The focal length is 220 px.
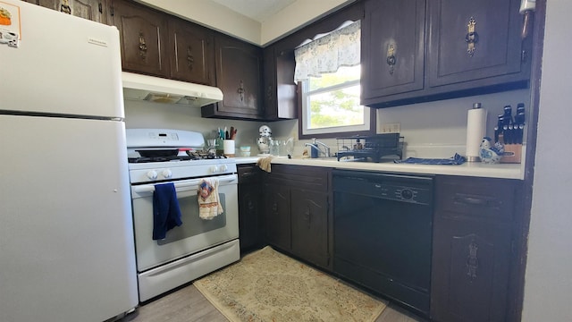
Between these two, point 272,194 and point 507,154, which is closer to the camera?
point 507,154

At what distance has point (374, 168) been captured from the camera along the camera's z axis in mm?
1430

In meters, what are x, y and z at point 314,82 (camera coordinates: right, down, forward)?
(0.33, -0.90, 2.56)

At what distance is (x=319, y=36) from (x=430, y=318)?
2.32 m

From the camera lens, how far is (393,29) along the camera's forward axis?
1.58 metres

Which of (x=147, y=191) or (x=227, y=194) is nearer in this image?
(x=147, y=191)

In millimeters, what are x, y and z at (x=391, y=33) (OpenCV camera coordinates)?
(758, -912, 1584)

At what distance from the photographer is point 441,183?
120 centimetres

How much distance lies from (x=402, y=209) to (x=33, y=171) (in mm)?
1951

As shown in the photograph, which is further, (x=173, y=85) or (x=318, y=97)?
(x=318, y=97)

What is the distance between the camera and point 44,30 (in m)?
1.05

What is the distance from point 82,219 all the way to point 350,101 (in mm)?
2228

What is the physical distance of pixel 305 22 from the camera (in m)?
2.11

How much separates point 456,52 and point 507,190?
86cm

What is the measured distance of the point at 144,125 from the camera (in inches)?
80.2

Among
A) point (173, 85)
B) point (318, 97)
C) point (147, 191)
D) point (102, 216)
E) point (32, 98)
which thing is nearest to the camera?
point (32, 98)

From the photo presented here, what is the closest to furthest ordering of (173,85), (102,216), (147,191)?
(102,216) → (147,191) → (173,85)

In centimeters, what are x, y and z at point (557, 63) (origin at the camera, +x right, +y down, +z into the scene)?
(53, -19, 43)

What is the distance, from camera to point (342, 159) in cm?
193

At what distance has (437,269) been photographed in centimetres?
122

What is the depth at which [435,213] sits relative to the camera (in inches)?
48.1

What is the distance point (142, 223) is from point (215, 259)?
67 centimetres

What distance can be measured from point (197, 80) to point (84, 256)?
160 cm
